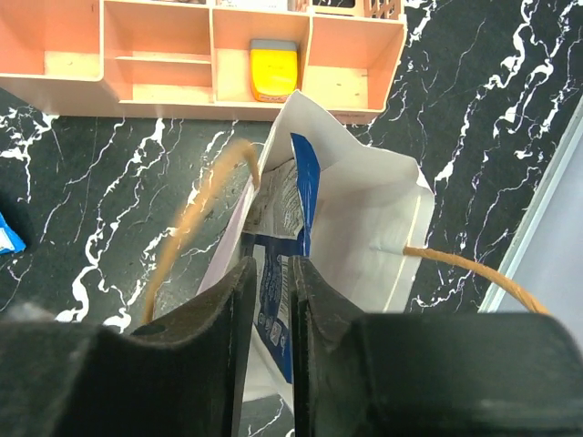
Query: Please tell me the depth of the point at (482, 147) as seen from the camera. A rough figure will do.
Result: 41 cm
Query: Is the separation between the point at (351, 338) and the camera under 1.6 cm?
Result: no
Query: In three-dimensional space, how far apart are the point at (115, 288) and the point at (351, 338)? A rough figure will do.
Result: 36 cm
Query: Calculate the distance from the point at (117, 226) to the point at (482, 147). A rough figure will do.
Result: 40 cm
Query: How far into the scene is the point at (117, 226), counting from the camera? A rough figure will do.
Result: 34 cm
